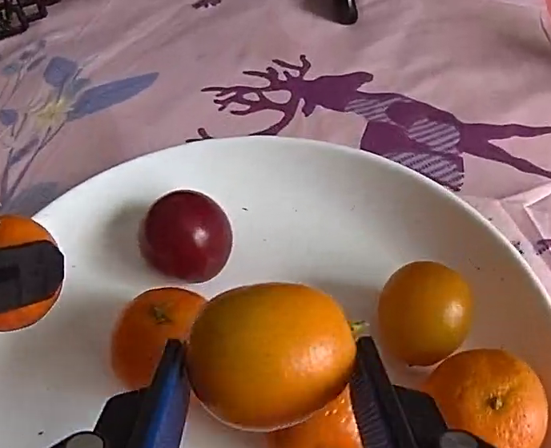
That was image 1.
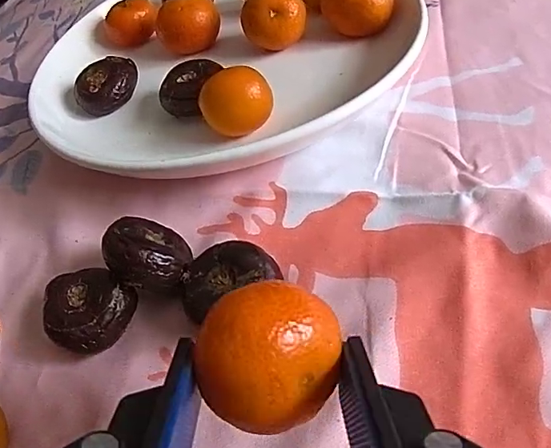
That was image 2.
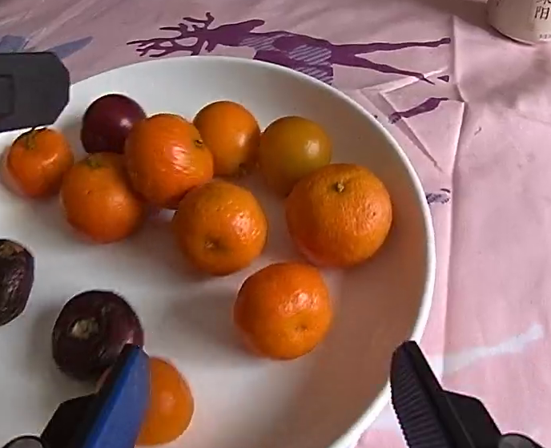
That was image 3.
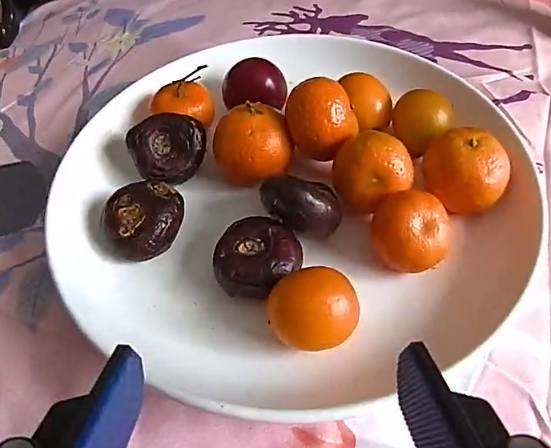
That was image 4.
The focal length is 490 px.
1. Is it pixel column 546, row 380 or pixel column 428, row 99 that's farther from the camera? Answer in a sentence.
The more distant is pixel column 428, row 99.
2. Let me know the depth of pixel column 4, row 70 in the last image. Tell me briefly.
Roughly 16.5 inches from the viewpoint.
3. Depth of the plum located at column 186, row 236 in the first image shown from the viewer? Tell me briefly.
About 7.7 inches from the camera.
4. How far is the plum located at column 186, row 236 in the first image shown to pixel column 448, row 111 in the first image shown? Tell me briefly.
Roughly 6.9 inches.
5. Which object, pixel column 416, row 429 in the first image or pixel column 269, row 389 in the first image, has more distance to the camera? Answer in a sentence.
It would be pixel column 269, row 389 in the first image.
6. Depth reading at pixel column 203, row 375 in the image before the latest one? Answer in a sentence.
It's about 7.7 inches away.
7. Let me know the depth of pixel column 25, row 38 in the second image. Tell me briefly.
Looks like 17.5 inches.
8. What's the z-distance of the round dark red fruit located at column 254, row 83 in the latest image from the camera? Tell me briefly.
Maybe 11.3 inches.
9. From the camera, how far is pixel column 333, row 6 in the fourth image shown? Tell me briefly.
Depth: 16.6 inches.
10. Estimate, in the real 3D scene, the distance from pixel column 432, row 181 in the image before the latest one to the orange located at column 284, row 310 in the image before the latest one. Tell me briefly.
approx 4.7 inches
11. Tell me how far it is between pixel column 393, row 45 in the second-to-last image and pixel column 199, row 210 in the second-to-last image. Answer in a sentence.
That's roughly 8.6 inches.
